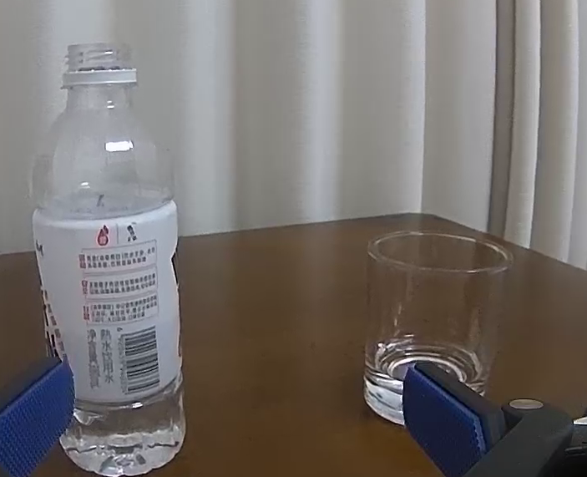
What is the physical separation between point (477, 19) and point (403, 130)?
0.18 meters

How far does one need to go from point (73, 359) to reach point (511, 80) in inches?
26.91

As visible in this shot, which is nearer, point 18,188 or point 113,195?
point 113,195

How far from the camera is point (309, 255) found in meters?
0.58

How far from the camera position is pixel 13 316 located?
40.9cm

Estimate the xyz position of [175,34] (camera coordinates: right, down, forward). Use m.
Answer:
(-0.118, -0.208, 0.602)

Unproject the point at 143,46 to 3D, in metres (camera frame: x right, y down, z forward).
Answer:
(-0.150, -0.195, 0.594)

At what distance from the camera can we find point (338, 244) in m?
0.61

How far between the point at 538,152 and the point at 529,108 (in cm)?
6.8

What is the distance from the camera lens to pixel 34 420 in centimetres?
10.7

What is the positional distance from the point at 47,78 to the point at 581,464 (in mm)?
567

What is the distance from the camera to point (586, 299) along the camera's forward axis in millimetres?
467

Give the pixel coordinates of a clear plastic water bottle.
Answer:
[112,276]

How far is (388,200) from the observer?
29.04 inches

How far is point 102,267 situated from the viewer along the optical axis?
0.22m

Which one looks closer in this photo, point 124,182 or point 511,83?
point 124,182

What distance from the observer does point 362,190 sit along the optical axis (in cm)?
72.9

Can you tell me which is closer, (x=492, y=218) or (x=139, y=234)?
(x=139, y=234)

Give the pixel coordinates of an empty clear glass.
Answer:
[433, 322]
